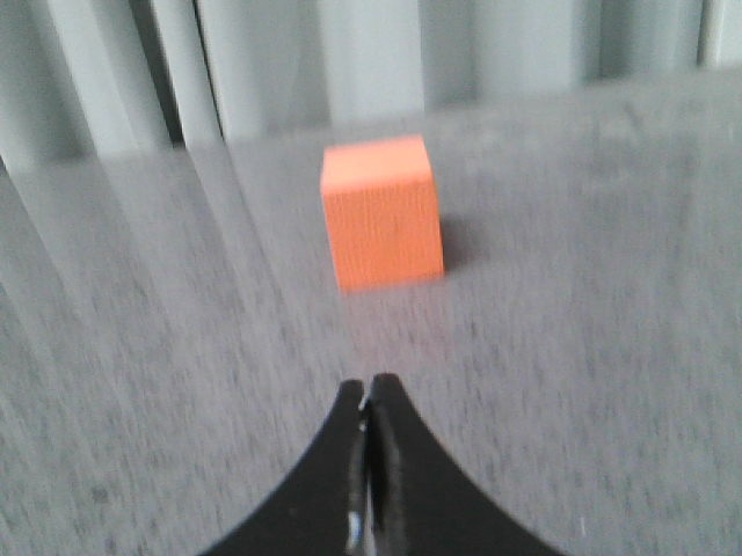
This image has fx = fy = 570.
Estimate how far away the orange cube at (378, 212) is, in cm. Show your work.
Real size: about 5.9 cm
Opposite edges: (326, 220), (438, 204)
Apparent size = sqrt((438 - 326)^2 + (220 - 204)^2) = 113 px
Distance from the camera = focal length * real size / apparent size = 570 * 5.9 / 113 = 29.8 cm
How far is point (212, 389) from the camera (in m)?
0.257
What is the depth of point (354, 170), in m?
0.307
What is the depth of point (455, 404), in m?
0.228
